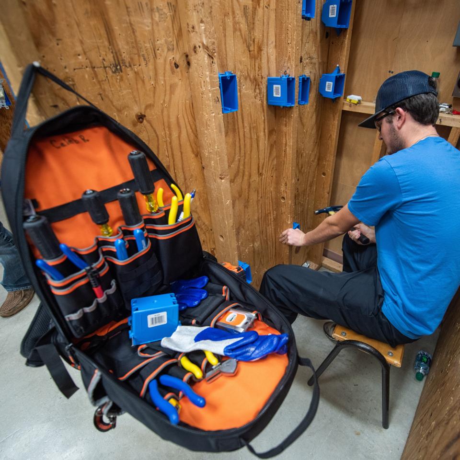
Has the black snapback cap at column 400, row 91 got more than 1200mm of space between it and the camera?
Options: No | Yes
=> No
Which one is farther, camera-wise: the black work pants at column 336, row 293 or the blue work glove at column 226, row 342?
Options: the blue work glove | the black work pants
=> the black work pants
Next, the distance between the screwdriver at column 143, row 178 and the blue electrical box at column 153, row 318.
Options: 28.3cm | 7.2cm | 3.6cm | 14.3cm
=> 28.3cm
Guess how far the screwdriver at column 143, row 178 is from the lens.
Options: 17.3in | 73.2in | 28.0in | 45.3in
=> 28.0in
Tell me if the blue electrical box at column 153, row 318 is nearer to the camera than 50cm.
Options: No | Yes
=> No
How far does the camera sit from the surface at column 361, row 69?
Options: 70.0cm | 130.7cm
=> 130.7cm
